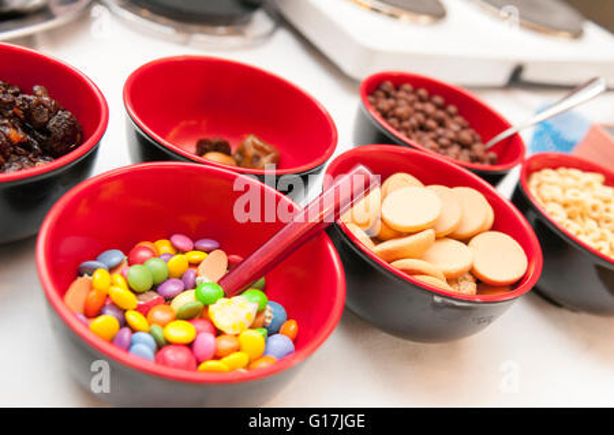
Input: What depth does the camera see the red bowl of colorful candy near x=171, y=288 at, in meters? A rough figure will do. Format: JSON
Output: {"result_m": 0.38}
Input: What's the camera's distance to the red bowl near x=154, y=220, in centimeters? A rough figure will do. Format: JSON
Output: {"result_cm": 40}
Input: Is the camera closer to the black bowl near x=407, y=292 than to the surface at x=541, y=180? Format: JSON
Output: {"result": true}
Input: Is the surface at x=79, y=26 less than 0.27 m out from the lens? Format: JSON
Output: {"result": false}
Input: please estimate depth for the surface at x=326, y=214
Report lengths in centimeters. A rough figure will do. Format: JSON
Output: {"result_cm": 37}
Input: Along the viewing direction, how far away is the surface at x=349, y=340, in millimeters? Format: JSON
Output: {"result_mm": 414}
